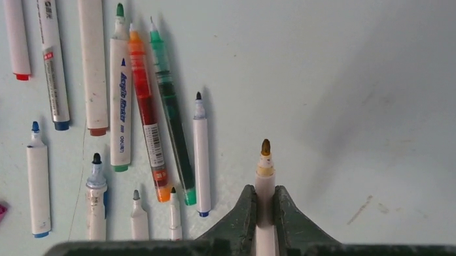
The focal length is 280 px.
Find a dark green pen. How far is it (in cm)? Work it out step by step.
Pixel: (169, 100)
Endpoints: (151, 20), (193, 204)
Size in pixels = √((193 − 151)² + (204 − 20)²) = 189 px
Actual size ≈ 12.2 cm
Distance from the camera = focal length × actual size ÷ size in pixels = 280 × 12.2 ÷ 189 = 18.1 cm
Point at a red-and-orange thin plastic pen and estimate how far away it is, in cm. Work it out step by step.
Pixel: (152, 136)
Endpoints: (131, 23), (164, 201)
Size in pixels = √((164 − 131)² + (201 − 23)²) = 181 px
Actual size ≈ 12.0 cm
Distance from the camera = focal length × actual size ÷ size in pixels = 280 × 12.0 ÷ 181 = 18.6 cm
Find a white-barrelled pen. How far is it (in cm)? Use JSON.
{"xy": [265, 168], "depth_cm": 12.6}
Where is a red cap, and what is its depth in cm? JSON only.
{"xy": [21, 76], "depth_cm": 20.2}
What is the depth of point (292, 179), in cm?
18.3
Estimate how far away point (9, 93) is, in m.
0.218
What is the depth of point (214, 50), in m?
0.168
